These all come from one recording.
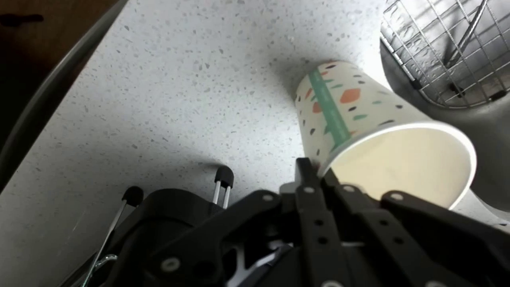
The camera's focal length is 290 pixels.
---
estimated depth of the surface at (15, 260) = 43.7 centimeters.
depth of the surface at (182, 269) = 8.3 centimeters.
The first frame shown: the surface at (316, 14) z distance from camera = 20.2 centimeters.
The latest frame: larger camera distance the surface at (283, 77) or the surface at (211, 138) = The surface at (211, 138).
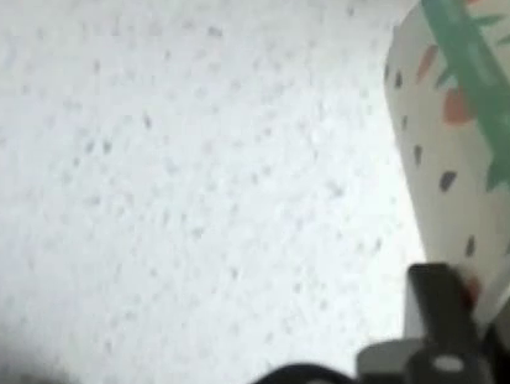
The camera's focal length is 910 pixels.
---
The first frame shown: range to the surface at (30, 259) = 43.3 centimeters.
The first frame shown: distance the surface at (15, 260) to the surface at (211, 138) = 39.9 centimeters.
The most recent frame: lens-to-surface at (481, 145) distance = 16.1 centimeters.
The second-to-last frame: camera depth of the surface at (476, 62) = 45.5 centimeters.
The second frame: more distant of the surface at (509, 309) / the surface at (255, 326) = The surface at (255, 326).
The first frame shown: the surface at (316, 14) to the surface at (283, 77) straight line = 5.2 centimeters.
